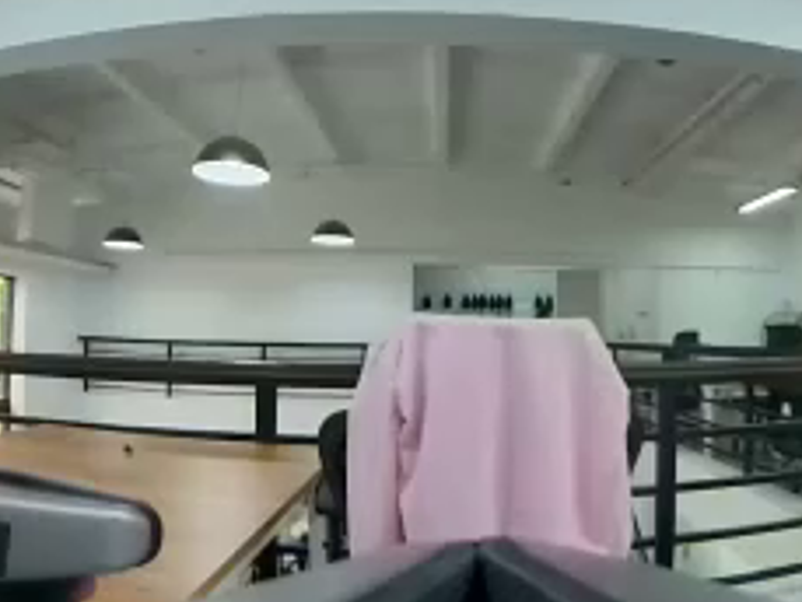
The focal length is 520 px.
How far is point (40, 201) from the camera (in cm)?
456.1
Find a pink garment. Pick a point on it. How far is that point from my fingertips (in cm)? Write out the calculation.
Where the fingertips would meet: pixel (446, 526), depth ≈ 10.7 cm
Pink garment: pixel (485, 428), depth ≈ 68.7 cm
Forward = object depth - fingertip depth = 68.7 - 10.7 = 58.0 cm
Right of the fingertips ≈ 1.5 cm
Down from the fingertips ≈ 14.7 cm
Total distance = √(forward² + right² + down²) = √(58.0² + 1.5² + 14.7²) = 59.9 cm
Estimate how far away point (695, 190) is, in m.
6.364
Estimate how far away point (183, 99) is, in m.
5.067
